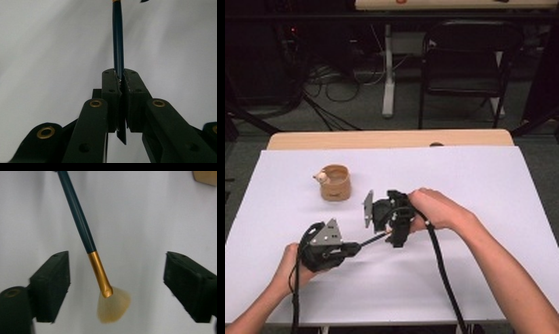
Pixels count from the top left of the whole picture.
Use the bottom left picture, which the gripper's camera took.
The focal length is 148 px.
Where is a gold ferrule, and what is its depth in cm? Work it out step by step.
Location: (99, 274)
Endpoints: (91, 252), (109, 296)
Span in pixels = √((109 − 91)² + (296 − 252)²) = 48 px
True span ≈ 3.4 cm
Distance = focal length × true span ÷ span in pixels = 148 × 3.4 ÷ 48 = 10.5 cm
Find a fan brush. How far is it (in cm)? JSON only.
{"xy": [92, 250], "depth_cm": 10.1}
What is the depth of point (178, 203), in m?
0.19
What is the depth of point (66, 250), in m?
0.15
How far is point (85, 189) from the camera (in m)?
0.15
